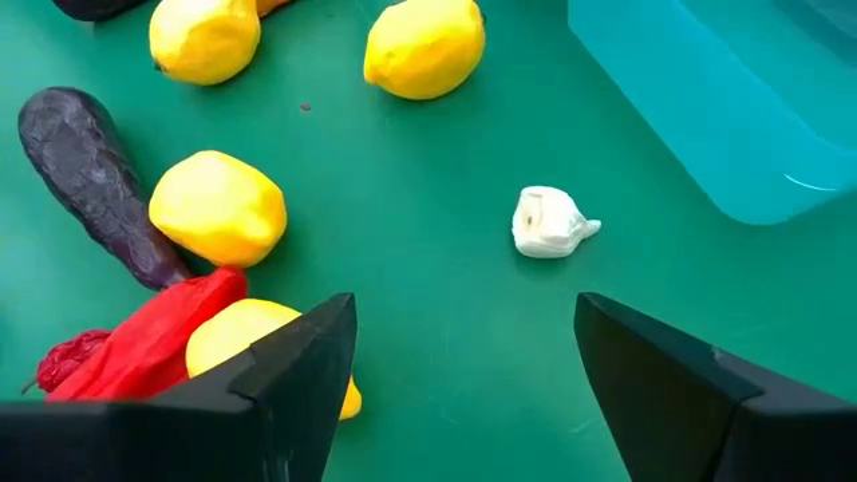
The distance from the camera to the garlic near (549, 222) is 20.3 cm.
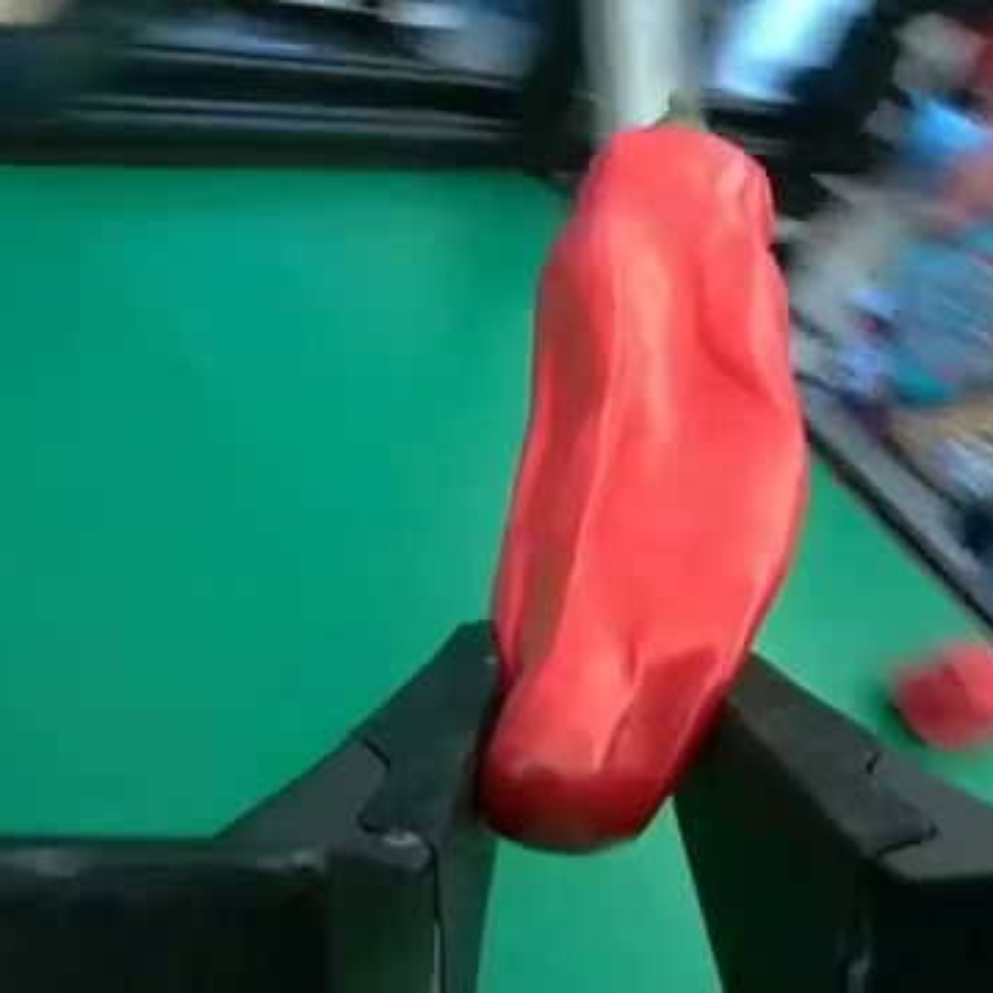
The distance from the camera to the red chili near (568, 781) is 8.0 cm.
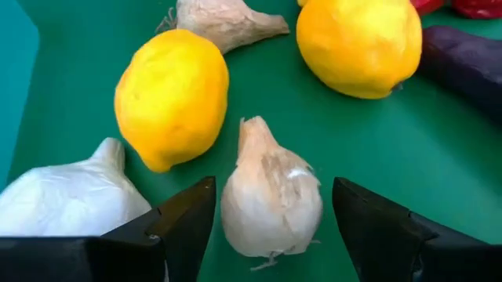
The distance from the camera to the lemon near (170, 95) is 9.5 cm.
